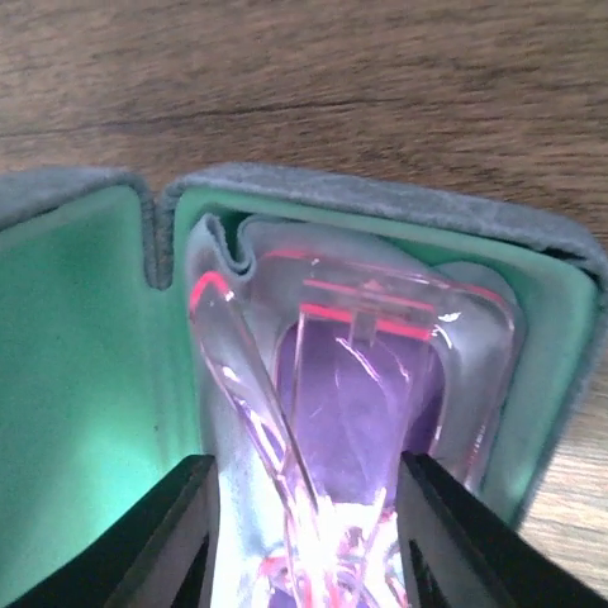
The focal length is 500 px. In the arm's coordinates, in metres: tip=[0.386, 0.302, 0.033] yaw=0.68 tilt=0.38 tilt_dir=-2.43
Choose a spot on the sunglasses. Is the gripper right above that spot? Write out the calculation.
Sunglasses: pixel (352, 380)
Going straight down, the gripper lands at: (316, 464)
Offset right in the picture ≈ 0.006 m
Offset up in the picture ≈ 0.021 m
Picture right, in the arm's axes = (cos(yaw), sin(yaw)) = (cos(0.68), sin(0.68)) = (0.778, 0.629)
Picture up, in the arm's axes = (-sin(yaw), cos(yaw)) = (-0.629, 0.778)
Move = offset right * picture right + offset up * picture up = 0.006 * (0.778, 0.629) + 0.021 * (-0.629, 0.778) = (-0.009, 0.020) m
New position = tip + move = (0.386, 0.302) + (-0.009, 0.020) = (0.377, 0.322) m
Length of the move = sqrt((-0.009)^2 + 0.020^2) = 0.022 m
Lined up (within 0.02 m)? 0.022 >= 0.02, so no
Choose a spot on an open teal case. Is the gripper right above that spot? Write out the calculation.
Open teal case: pixel (403, 203)
Going straight down, the gripper lands at: (316, 464)
Offset right in the picture ≈ 0.013 m
Offset up in the picture ≈ 0.055 m
Picture right, in the arm's axes = (cos(yaw), sin(yaw)) = (cos(0.68), sin(0.68)) = (0.778, 0.629)
Picture up, in the arm's axes = (-sin(yaw), cos(yaw)) = (-0.629, 0.778)
Move = offset right * picture right + offset up * picture up = 0.013 * (0.778, 0.629) + 0.055 * (-0.629, 0.778) = (-0.024, 0.051) m
New position = tip + move = (0.386, 0.302) + (-0.024, 0.051) = (0.362, 0.353) m
Length of the move = sqrt((-0.024)^2 + 0.051^2) = 0.056 m
Lined up (within 0.02 m)? 0.056 >= 0.02, so no
